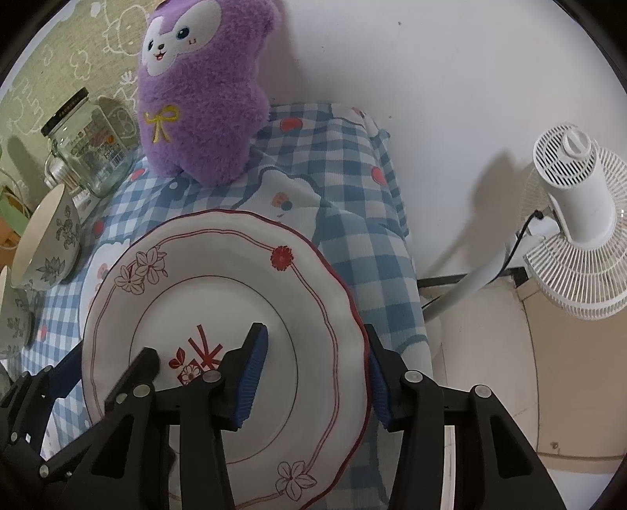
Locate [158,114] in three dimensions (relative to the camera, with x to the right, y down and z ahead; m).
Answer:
(-0.116, -0.118, 0.128)

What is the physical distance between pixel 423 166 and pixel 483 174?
0.139 metres

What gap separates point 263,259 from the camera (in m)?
0.124

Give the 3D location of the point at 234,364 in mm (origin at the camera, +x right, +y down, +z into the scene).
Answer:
(-29, 36, 83)

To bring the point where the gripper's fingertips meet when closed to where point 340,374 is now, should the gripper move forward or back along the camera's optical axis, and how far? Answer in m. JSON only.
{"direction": "back", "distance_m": 0.037}

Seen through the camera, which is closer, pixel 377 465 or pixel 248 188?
pixel 377 465

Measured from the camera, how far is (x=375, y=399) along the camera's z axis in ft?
0.263

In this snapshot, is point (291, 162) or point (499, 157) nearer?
point (291, 162)

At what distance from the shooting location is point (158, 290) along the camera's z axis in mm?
134

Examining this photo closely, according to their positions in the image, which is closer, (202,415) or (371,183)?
(202,415)

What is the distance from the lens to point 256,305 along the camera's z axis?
13.0cm

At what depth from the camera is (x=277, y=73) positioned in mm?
201

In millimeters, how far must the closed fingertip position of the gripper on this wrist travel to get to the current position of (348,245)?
55

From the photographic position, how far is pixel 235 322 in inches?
5.06

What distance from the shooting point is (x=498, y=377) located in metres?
0.680

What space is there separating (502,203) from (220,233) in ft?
1.884

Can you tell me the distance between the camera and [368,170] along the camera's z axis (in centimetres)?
18.0

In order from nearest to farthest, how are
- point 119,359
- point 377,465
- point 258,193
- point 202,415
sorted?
1. point 202,415
2. point 377,465
3. point 119,359
4. point 258,193

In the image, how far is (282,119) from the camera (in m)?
0.218

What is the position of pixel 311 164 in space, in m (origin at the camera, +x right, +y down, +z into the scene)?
(0.000, -0.085, 0.184)

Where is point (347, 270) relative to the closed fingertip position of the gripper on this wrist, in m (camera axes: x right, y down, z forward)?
(0.019, -0.036, 0.006)

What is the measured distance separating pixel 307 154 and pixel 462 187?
0.346 m

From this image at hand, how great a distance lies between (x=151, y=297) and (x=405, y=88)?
1.096ft

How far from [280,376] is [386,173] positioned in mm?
268

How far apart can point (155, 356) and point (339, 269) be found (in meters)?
0.125

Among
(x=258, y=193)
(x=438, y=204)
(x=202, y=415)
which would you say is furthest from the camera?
(x=438, y=204)

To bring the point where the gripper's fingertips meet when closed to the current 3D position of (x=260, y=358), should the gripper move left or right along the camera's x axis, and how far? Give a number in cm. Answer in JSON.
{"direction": "left", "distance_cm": 2.4}
